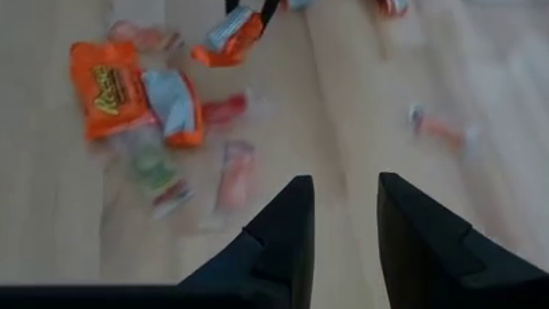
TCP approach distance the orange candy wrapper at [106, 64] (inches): 9.6
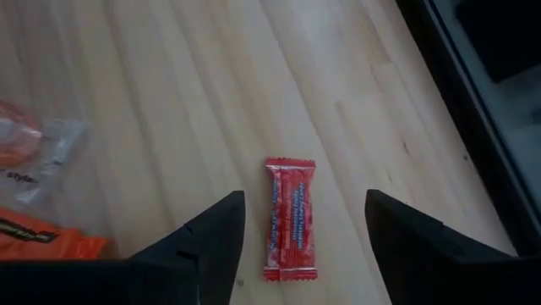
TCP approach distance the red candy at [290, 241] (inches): 0.8
